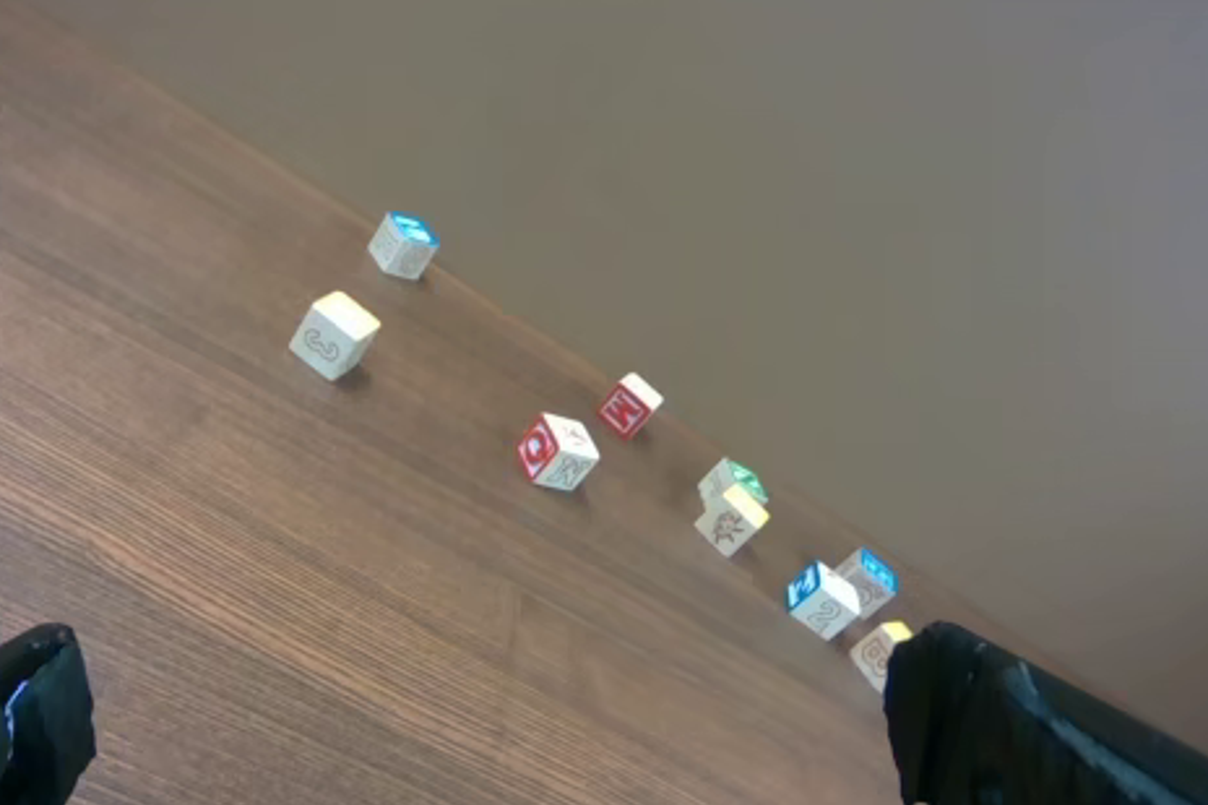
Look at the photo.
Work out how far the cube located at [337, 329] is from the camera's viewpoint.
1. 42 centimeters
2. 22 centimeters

1. 42 centimeters

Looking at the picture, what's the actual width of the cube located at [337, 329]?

3 centimeters

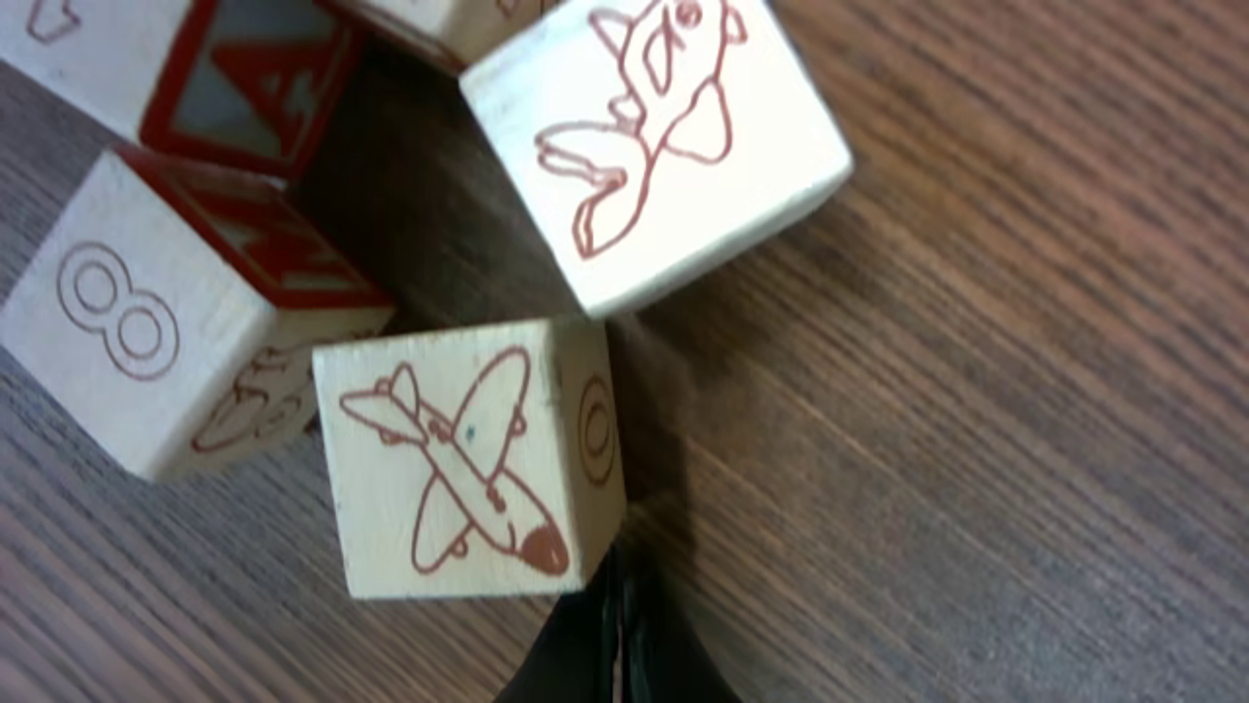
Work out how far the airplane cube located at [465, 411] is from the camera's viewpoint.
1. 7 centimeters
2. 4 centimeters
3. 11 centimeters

1. 7 centimeters

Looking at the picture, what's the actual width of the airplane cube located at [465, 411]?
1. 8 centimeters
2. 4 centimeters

2. 4 centimeters

